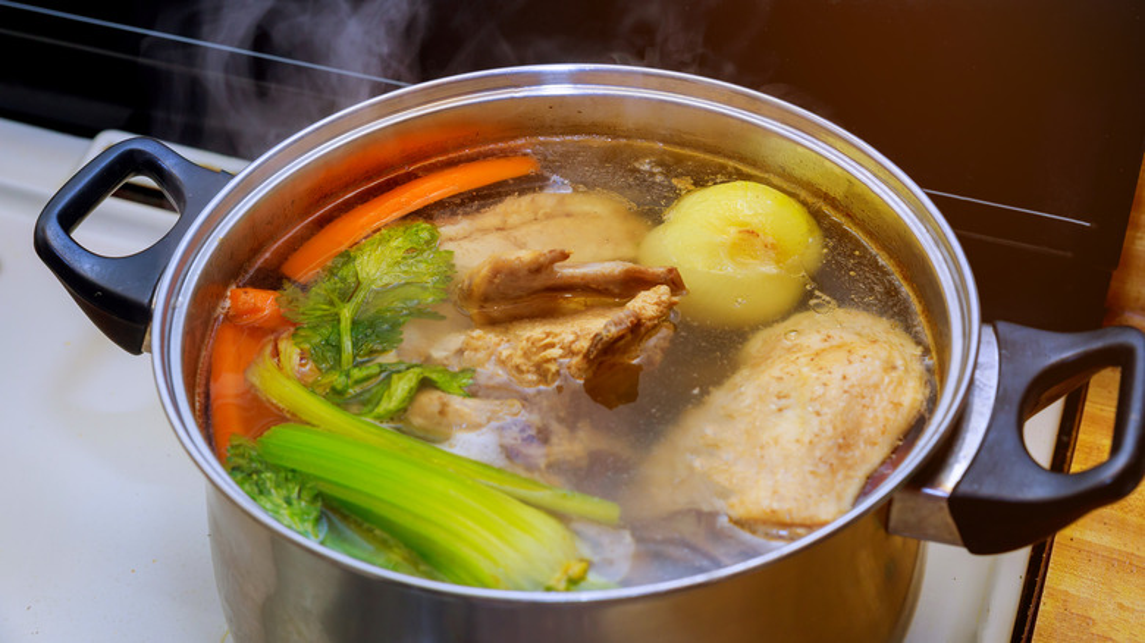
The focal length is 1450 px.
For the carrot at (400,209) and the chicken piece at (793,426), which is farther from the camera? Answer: The carrot.
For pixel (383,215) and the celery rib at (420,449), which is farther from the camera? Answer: Pixel (383,215).
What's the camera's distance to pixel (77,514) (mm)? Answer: 519 mm.
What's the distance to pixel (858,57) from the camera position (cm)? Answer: 56.3 cm.
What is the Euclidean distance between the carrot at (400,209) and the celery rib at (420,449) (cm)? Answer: 11.3 cm.
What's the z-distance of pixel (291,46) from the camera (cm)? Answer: 64.1 cm.
